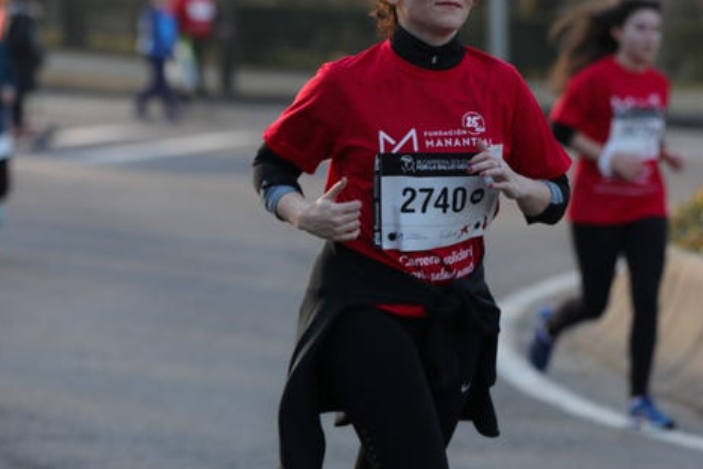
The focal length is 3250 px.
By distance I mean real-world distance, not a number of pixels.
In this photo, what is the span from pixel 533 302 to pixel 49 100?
3019 centimetres

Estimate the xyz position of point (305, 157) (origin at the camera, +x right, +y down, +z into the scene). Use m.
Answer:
(-0.11, -0.19, 8.13)

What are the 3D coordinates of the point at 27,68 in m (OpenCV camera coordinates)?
(-3.49, -1.79, 35.16)

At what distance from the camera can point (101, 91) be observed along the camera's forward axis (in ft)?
173

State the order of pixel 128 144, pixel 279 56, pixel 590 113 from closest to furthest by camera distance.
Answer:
pixel 590 113, pixel 128 144, pixel 279 56

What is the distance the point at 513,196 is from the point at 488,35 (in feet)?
154

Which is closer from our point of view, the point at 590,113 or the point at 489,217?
the point at 489,217

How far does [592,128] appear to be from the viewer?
45.3ft

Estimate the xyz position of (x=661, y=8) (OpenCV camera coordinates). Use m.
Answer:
(1.36, -0.99, 14.22)

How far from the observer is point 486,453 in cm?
1251

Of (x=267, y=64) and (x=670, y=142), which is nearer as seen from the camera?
(x=670, y=142)

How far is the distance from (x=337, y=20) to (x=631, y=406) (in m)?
48.9

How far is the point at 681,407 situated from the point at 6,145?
30.5 feet

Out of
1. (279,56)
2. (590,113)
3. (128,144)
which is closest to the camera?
(590,113)

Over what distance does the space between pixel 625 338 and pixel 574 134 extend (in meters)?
2.69

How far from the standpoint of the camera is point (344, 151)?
8.03 metres

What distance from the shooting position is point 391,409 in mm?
7580

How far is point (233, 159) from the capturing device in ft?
110

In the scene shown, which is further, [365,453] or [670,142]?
[670,142]

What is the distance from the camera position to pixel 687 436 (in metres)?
13.1

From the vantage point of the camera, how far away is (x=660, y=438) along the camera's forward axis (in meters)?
13.0

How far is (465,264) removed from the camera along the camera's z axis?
322 inches

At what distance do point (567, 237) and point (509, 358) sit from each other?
26.6 feet
